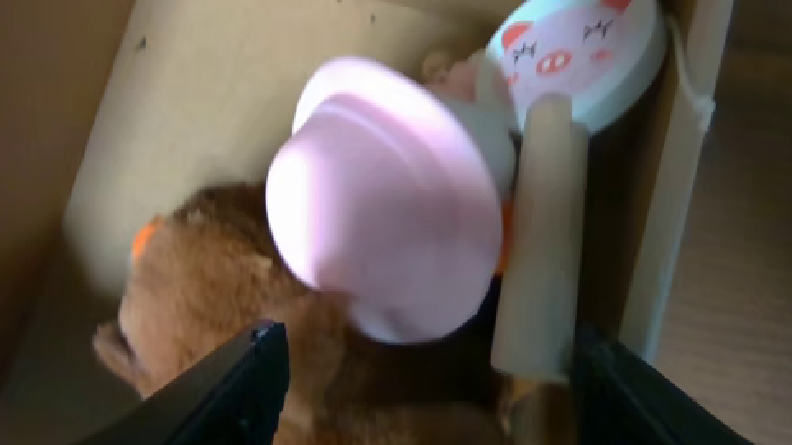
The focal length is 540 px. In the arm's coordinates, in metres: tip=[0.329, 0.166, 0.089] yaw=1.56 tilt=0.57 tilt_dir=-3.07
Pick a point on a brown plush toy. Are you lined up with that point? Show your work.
Brown plush toy: at (390, 406)
Going straight down, the gripper lands at: (427, 348)
Offset right in the picture ≈ -0.009 m
Offset up in the picture ≈ -0.014 m
Picture right, in the arm's axes = (cos(yaw), sin(yaw)) = (cos(1.56), sin(1.56)) = (0.011, 1.000)
Picture up, in the arm's axes = (-sin(yaw), cos(yaw)) = (-1.000, 0.011)
Move = offset right · picture right + offset up · picture up = -0.009 · (0.011, 1.000) + (-0.014) · (-1.000, 0.011) = (0.014, -0.009) m
New position = tip + move = (0.329, 0.166) + (0.014, -0.009) = (0.343, 0.157) m
Length of the move = √(0.014² + (-0.009)²) = 0.017 m
Lined up (within 0.02 m)? 0.017 < 0.02, so yes
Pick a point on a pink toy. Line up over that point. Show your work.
Pink toy: at (383, 192)
Going straight down, the gripper lands at: (427, 348)
Offset right in the picture ≈ -0.008 m
Offset up in the picture ≈ 0.031 m
Picture right, in the arm's axes = (cos(yaw), sin(yaw)) = (cos(1.56), sin(1.56)) = (0.011, 1.000)
Picture up, in the arm's axes = (-sin(yaw), cos(yaw)) = (-1.000, 0.011)
Move = offset right · picture right + offset up · picture up = -0.008 · (0.011, 1.000) + 0.031 · (-1.000, 0.011) = (-0.031, -0.008) m
New position = tip + move = (0.329, 0.166) + (-0.031, -0.008) = (0.298, 0.158) m
Length of the move = √((-0.031)² + (-0.008)²) = 0.032 m
Lined up before moving (within 0.02 m)? 0.032 ≥ 0.02, so no
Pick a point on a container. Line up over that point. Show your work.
Container: at (135, 4)
Going straight down, the gripper lands at: (427, 348)
Offset right in the picture ≈ -0.119 m
Offset up in the picture ≈ 0.114 m
Picture right, in the arm's axes = (cos(yaw), sin(yaw)) = (cos(1.56), sin(1.56)) = (0.011, 1.000)
Picture up, in the arm's axes = (-sin(yaw), cos(yaw)) = (-1.000, 0.011)
Move = offset right · picture right + offset up · picture up = -0.119 · (0.011, 1.000) + 0.114 · (-1.000, 0.011) = (-0.115, -0.118) m
New position = tip + move = (0.329, 0.166) + (-0.115, -0.118) = (0.214, 0.048) m
Length of the move = √((-0.115)² + (-0.118)²) = 0.165 m
Lined up before moving (within 0.02 m)? 0.165 ≥ 0.02, so no
